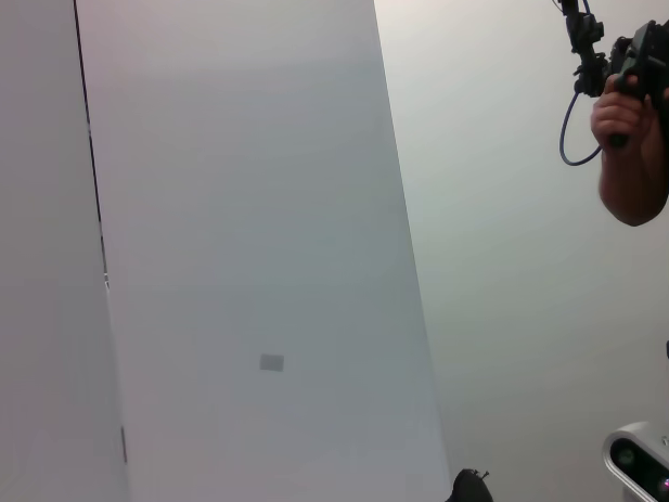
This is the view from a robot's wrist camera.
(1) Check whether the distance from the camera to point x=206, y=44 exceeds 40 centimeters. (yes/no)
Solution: Yes.
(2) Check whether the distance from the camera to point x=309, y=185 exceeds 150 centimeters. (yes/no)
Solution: No.
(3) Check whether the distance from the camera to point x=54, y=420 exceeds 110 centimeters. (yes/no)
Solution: No.
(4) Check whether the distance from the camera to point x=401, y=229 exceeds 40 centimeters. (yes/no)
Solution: Yes.
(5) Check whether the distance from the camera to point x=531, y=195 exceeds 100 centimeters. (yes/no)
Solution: Yes.
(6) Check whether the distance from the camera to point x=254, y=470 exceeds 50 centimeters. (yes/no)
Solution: Yes.
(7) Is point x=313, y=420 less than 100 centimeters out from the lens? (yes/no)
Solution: Yes.
